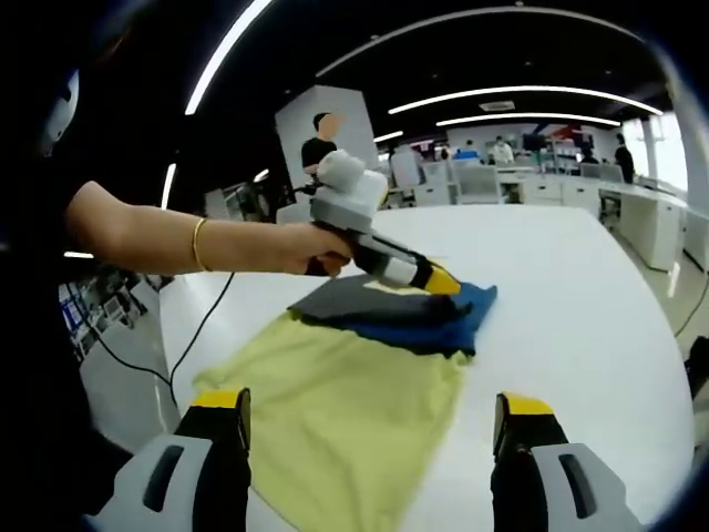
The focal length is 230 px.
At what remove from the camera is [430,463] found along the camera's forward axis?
14.6cm

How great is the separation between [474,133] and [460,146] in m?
0.60

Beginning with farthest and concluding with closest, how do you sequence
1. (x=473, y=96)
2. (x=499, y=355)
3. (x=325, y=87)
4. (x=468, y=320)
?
(x=473, y=96)
(x=325, y=87)
(x=468, y=320)
(x=499, y=355)

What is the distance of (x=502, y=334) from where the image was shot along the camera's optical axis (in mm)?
257

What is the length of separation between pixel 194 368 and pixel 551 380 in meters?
0.54

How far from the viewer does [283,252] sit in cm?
24.0

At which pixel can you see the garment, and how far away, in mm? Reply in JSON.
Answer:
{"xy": [343, 394], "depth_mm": 239}

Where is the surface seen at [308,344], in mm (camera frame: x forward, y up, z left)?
(335, -90, 86)

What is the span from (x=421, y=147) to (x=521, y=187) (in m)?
3.35

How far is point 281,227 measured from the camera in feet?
0.80

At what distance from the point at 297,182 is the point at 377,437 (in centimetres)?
353.2

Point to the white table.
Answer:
[576, 323]

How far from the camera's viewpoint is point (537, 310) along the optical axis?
269mm

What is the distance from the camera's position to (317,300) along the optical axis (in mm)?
441

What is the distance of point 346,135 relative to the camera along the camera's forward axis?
2.79 meters

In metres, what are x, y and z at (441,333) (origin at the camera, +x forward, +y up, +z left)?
(0.276, -0.061, -0.092)

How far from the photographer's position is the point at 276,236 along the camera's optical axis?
0.781 ft

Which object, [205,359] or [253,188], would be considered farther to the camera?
[253,188]

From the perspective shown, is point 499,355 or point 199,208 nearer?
point 499,355

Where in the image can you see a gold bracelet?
[194,244]
